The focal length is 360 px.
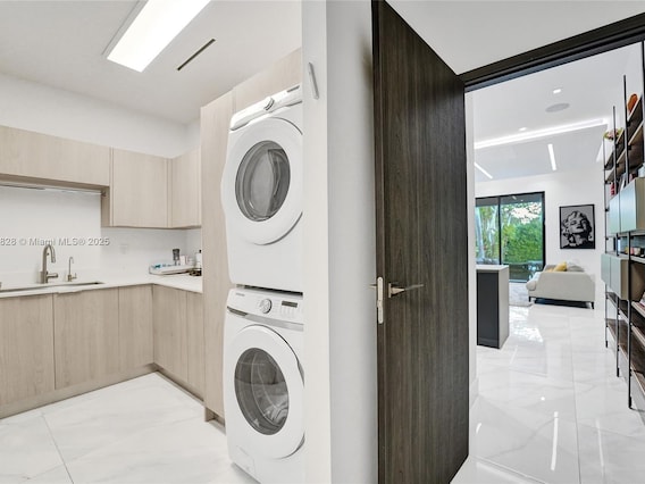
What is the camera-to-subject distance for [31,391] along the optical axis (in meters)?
2.49

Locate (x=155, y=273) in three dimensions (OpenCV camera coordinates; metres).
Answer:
(-1.65, 0.31, 3.56)

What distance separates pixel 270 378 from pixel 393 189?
1.00 m

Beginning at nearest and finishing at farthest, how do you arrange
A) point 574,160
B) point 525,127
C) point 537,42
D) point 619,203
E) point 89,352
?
point 537,42 → point 619,203 → point 89,352 → point 525,127 → point 574,160

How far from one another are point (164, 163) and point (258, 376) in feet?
8.35

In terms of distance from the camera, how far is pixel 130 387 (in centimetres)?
287

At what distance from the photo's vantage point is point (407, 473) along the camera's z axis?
4.57 ft

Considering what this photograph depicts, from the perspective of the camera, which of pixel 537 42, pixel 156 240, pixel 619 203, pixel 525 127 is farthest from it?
pixel 525 127

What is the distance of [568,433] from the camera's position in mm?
2095

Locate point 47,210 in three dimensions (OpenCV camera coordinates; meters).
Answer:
(-2.30, -0.26, 3.03)

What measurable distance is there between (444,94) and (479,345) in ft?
9.66

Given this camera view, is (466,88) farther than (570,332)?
No

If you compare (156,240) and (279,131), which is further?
(156,240)

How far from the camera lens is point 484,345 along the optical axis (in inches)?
147

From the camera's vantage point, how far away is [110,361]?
9.40 feet

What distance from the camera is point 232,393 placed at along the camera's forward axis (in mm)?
1757

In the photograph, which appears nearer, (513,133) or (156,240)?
(156,240)

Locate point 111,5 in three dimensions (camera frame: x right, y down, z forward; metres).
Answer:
(-1.21, -1.37, 2.09)

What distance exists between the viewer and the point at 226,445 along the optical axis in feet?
6.80

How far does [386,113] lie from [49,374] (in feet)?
9.44

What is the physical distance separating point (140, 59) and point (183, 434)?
2.60 m

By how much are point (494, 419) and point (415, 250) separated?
1.57m

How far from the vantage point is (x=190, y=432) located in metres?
2.21
